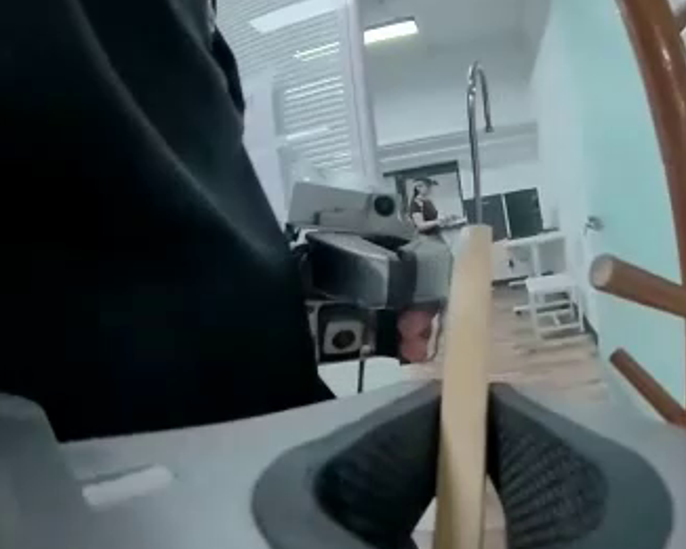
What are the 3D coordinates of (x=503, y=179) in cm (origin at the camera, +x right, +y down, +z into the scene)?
(188.0, -113.5, 335.1)

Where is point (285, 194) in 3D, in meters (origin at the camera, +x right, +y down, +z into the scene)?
(-0.188, -0.245, 1.029)

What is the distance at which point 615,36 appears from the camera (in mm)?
673

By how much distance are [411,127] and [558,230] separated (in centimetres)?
219.5

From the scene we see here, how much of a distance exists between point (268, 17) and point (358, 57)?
1.325ft

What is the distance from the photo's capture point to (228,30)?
1.000 meters

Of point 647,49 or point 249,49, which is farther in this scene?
point 249,49

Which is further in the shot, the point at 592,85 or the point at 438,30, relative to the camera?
the point at 438,30

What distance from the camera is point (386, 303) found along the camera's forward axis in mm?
145

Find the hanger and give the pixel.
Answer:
(461, 404)

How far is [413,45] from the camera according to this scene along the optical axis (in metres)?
3.343

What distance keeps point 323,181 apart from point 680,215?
0.803 feet

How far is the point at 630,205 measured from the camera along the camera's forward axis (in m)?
0.896

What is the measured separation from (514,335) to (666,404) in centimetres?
283.7

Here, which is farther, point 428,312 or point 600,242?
point 600,242

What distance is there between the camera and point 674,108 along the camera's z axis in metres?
0.088

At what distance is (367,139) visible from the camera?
86.3 centimetres

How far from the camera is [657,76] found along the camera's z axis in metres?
0.090
